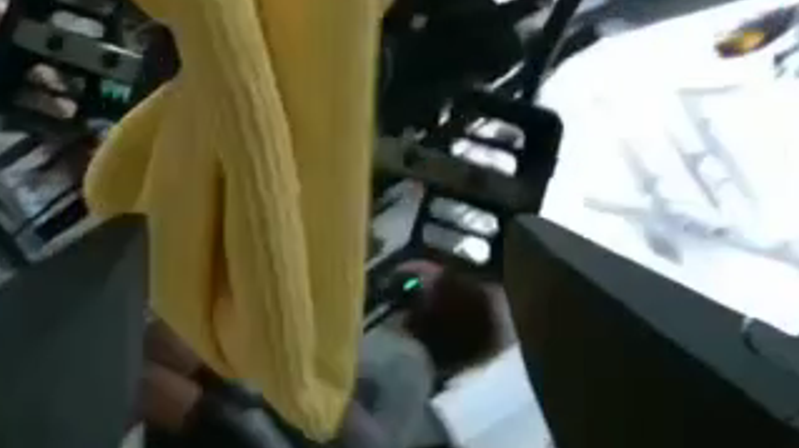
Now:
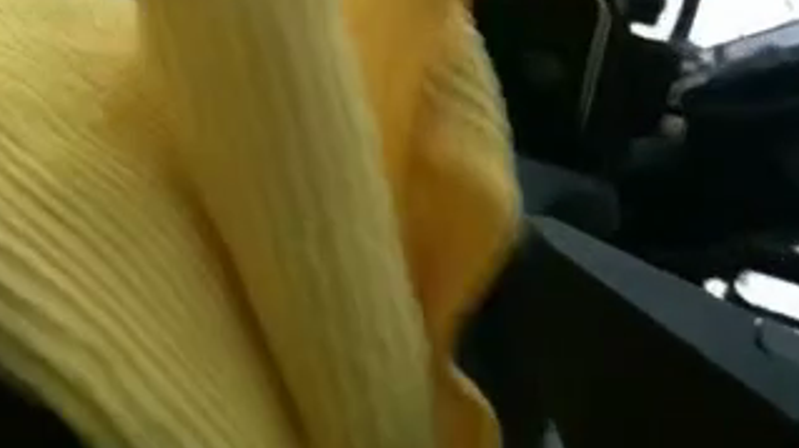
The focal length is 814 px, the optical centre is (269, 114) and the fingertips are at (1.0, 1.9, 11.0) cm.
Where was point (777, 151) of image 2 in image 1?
[472, 30]
